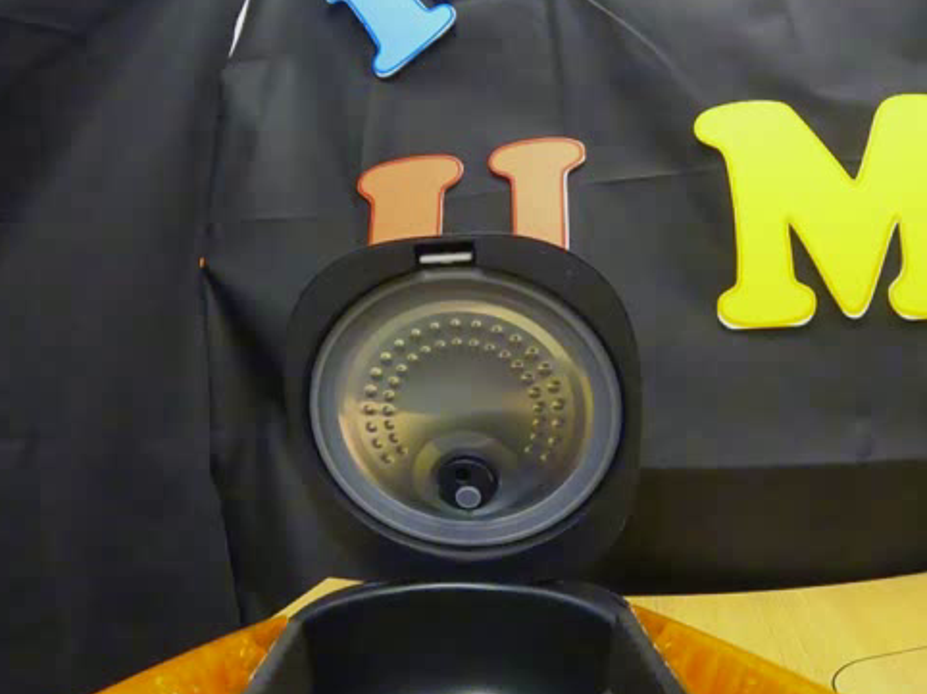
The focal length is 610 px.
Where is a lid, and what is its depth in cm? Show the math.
Position in the image: (458, 368)
Opposite edges: (287, 406), (635, 406)
Apparent size = 635 - 287 = 348 px
True size ≈ 21.0 cm
Depth = focal length * true size / apparent size = 610 * 21.0 / 348 = 36.8 cm
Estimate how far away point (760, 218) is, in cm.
57.6
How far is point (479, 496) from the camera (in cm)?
36.7
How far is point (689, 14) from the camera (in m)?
0.59
